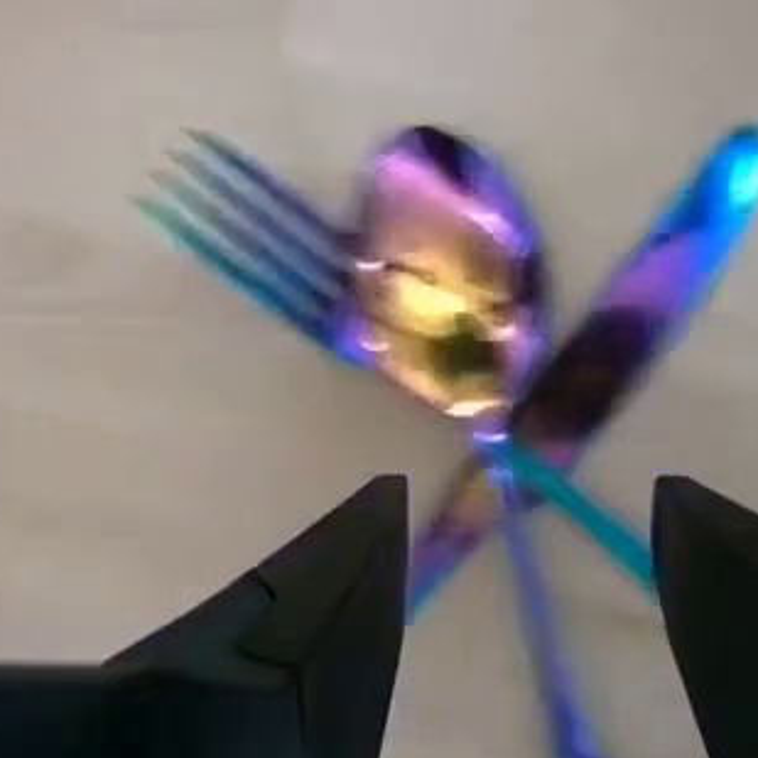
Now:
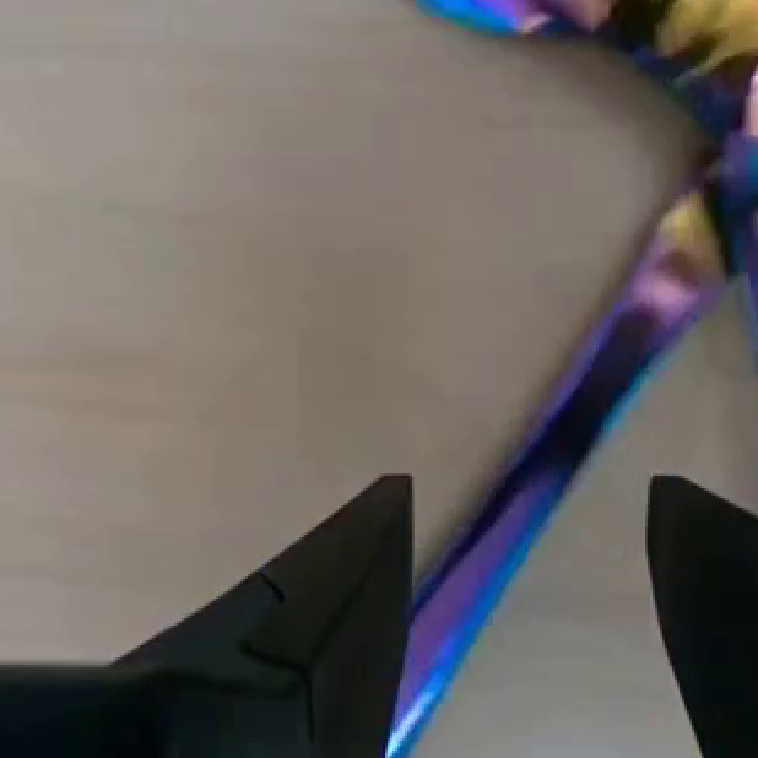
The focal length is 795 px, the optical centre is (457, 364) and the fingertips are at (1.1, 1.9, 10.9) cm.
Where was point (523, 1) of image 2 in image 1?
[379, 355]
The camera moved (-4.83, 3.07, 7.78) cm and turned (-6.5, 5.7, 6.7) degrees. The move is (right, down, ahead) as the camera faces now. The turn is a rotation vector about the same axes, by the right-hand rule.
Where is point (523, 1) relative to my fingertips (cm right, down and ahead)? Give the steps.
Same point in image 1: (379, 355)
Lens distortion: small
Without the rotation = (379, 355) rotated by (6.5, -5.7, -6.7) degrees = (291, 278)
Shift in y = 278 − 1 = 277 px
Pixels from centre = 278 − 364 = -86 px
Depth = (focal length × move down − pixels from centre × move ahead) ÷ shift = (795 × 3.07 − (-86) × 7.78) ÷ 277 = (2440.65 − (-669.08)) ÷ 277 = 3109.73 ÷ 277 = 11.2 cm
Right of the camera = (x − centre x) × depth ÷ focal length = (523 − 457) × 11.2 ÷ 795 = 0.9 cm
Down from the camera = (y − centre y) × depth ÷ focal length = (1 − 364) × 11.2 ÷ 795 = -5.1 cm
Offset = (right, down, depth) − fingertips = (0.9, -5.1, 11.2) − (1.1, 1.9, 10.9) = (-0.2, -7.0, 0.3) cm
Is that point where the fingertips would close? no
